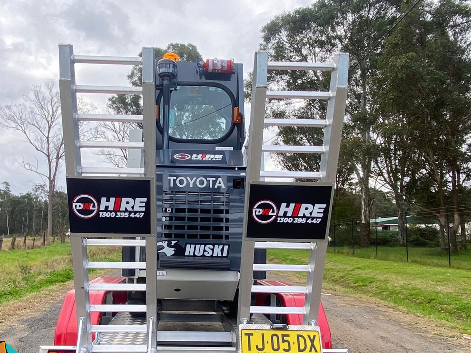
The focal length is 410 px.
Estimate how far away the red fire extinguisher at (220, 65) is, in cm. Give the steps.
Opposite edges: (202, 65), (233, 66)
Actual size ≈ 34.5 cm
Apparent size = sqrt((233 - 202)^2 + (66 - 65)^2) = 31 px
Distance from the camera = focal length * actual size / apparent size = 410 * 34.5 / 31 = 456.3 cm
